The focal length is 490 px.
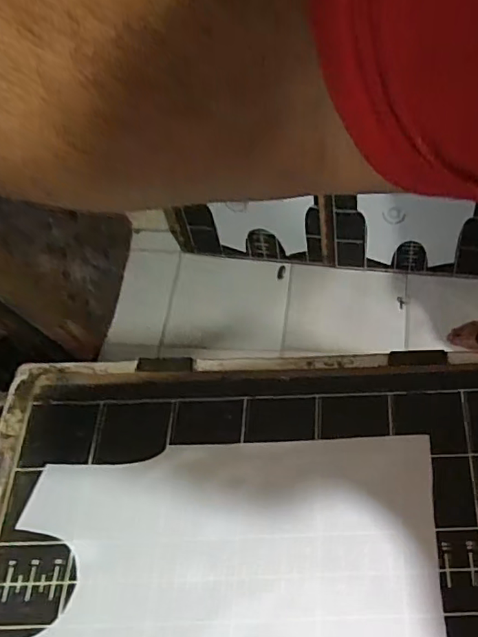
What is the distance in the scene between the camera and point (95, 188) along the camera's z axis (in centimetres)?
25.2

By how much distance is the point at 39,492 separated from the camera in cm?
66.9

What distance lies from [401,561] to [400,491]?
90mm

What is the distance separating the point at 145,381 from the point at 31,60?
0.559m

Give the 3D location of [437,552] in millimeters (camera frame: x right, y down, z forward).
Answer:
(225, 269, 485)

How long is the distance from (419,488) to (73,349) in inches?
53.23

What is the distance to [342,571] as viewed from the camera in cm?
50.0

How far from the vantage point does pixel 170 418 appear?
0.711 m

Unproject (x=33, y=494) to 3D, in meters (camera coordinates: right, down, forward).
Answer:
(-0.257, 0.241, 0.668)

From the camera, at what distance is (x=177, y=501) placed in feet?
1.994

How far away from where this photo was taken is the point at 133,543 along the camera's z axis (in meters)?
0.592

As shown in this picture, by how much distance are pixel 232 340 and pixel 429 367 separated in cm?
109.6

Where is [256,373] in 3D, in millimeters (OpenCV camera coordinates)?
(30, 91, 721)

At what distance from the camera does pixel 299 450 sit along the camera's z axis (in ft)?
2.023

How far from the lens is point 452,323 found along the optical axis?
1.618 m

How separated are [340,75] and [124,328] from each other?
1559 millimetres

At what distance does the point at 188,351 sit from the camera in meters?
1.740
